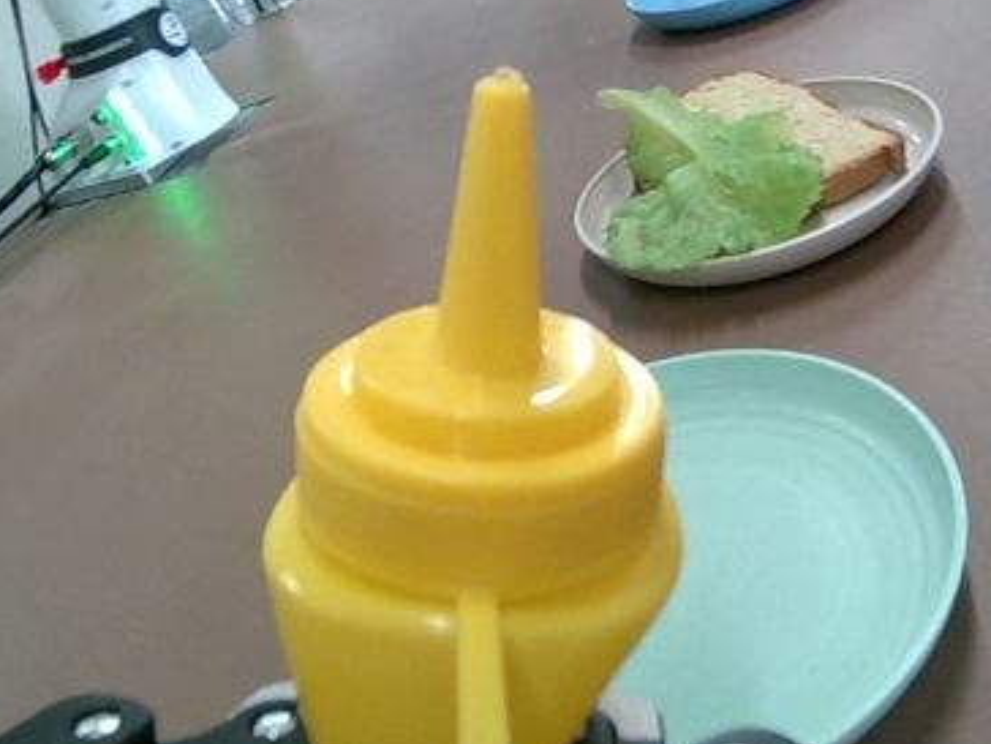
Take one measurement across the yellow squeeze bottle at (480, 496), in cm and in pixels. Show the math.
Actual span ~ 4.0 cm
Edges: (268, 526), (661, 471)
Apparent span = sqrt((661 - 268)**2 + (526 - 471)**2) = 397 px
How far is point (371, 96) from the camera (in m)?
1.061
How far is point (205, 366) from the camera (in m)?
0.652
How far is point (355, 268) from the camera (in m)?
0.700
